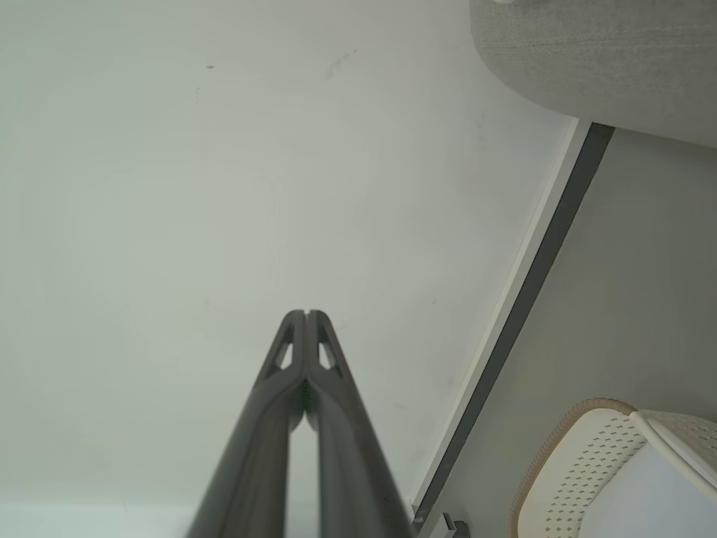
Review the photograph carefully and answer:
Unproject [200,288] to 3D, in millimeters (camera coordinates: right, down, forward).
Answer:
(-272, 32, 604)

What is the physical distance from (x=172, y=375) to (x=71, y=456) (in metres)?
0.322

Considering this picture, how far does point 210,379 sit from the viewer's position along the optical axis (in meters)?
0.678

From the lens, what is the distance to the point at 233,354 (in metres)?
0.665

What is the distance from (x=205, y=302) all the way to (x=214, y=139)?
26.7 cm

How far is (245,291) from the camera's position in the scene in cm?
62.4

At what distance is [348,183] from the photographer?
0.592 m

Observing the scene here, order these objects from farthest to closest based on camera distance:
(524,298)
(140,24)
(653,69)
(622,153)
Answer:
(524,298), (622,153), (140,24), (653,69)

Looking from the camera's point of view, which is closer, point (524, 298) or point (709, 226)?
point (709, 226)

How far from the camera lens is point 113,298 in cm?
57.8

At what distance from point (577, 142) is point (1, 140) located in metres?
0.849

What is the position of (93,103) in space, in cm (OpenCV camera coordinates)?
(-36.1, -22.8, 47.4)

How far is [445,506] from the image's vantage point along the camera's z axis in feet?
2.797

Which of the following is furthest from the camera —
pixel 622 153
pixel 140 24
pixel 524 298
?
pixel 524 298

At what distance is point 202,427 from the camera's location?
717 millimetres

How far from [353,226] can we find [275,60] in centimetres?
26.0

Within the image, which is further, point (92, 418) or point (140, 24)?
point (92, 418)

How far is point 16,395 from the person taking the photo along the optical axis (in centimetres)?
60.3

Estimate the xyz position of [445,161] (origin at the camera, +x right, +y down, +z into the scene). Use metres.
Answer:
(0.131, -0.165, 0.608)

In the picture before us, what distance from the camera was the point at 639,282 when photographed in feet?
1.672

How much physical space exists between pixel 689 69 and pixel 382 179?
0.408 m

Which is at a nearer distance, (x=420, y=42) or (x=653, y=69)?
(x=653, y=69)

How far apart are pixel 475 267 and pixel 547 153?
0.210 meters
